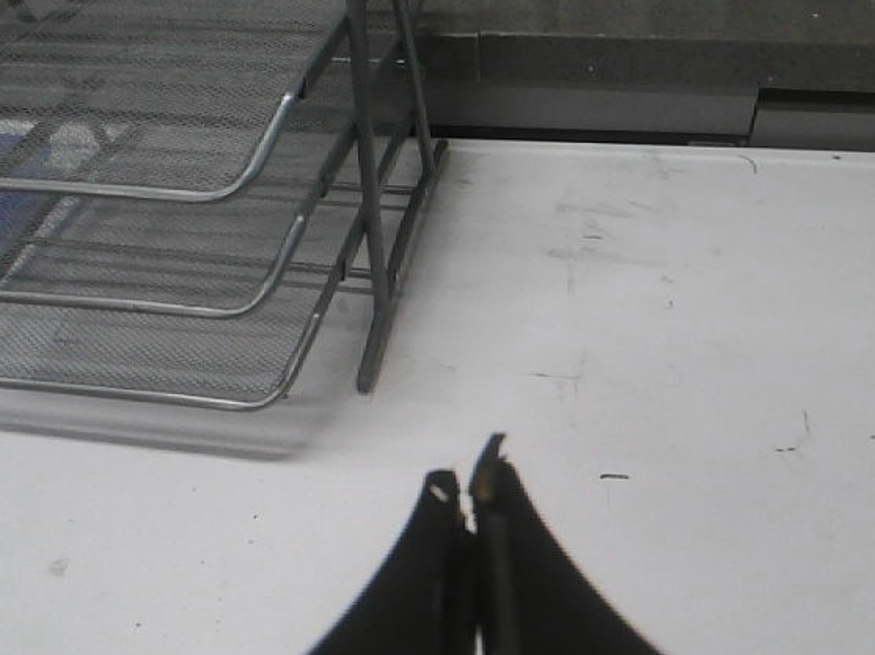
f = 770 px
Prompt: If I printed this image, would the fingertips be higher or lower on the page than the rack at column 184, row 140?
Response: lower

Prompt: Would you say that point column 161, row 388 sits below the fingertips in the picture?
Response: no

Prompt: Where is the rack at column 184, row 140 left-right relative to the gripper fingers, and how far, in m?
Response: 0.141 m left

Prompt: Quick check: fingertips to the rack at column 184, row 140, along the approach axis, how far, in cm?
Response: 29.1 cm

